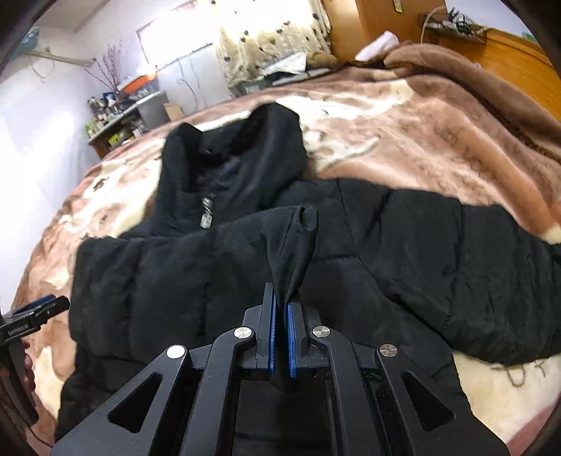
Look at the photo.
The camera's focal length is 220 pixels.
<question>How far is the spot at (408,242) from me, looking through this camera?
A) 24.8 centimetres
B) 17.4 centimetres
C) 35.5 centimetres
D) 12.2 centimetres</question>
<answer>B) 17.4 centimetres</answer>
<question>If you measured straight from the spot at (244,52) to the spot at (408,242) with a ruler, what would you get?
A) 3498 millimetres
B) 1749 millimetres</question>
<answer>B) 1749 millimetres</answer>
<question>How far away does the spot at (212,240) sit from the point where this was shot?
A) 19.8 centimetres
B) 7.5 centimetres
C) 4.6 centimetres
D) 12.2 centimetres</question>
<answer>A) 19.8 centimetres</answer>
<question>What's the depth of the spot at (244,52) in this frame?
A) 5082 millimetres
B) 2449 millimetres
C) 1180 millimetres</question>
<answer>C) 1180 millimetres</answer>
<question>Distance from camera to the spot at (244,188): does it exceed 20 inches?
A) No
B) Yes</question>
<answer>A) No</answer>
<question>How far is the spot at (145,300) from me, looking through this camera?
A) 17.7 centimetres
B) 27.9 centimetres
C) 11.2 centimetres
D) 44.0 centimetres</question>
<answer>A) 17.7 centimetres</answer>
